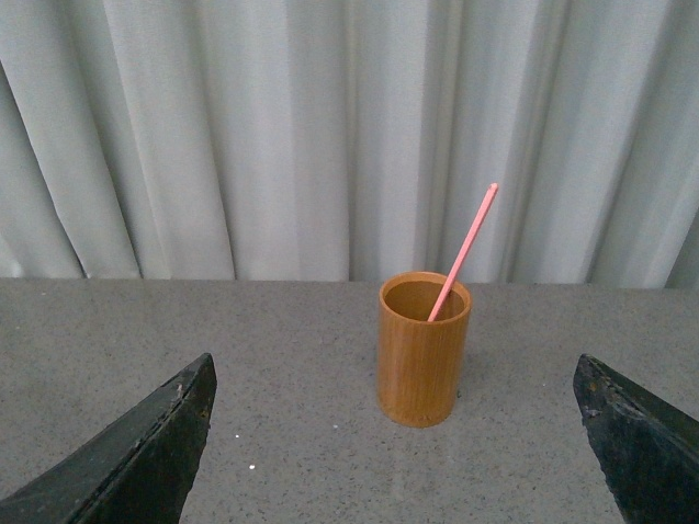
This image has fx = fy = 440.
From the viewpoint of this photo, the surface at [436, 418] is 17 inches away.
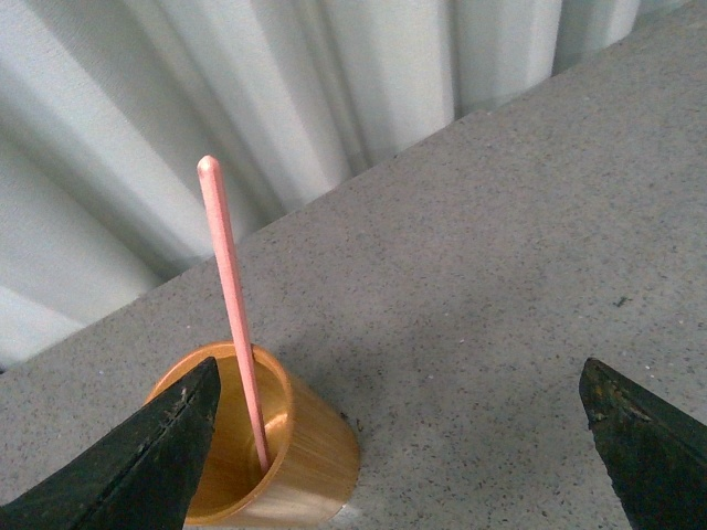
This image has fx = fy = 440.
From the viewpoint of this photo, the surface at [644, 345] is 12 inches away.
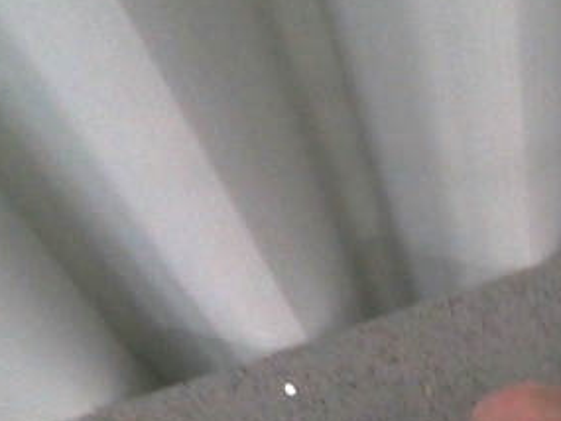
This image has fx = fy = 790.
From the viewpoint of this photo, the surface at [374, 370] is 13 inches away.
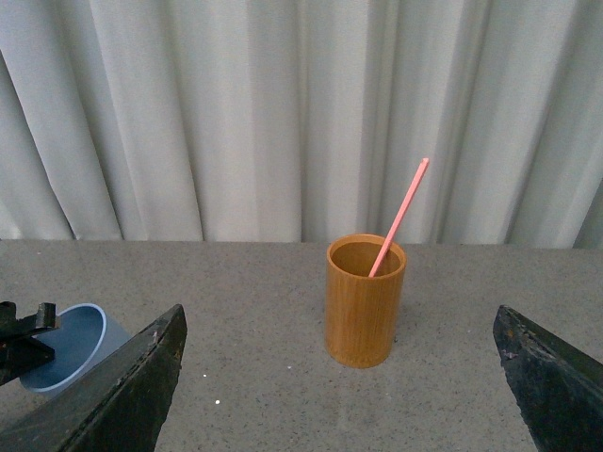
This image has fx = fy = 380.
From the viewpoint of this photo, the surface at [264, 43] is 19 inches away.
